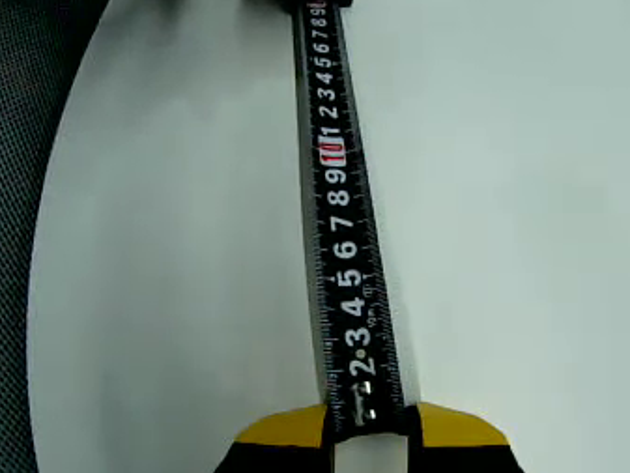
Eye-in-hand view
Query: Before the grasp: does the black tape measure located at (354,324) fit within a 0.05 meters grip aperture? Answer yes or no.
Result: Yes
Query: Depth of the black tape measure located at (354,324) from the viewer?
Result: 11.7 centimeters
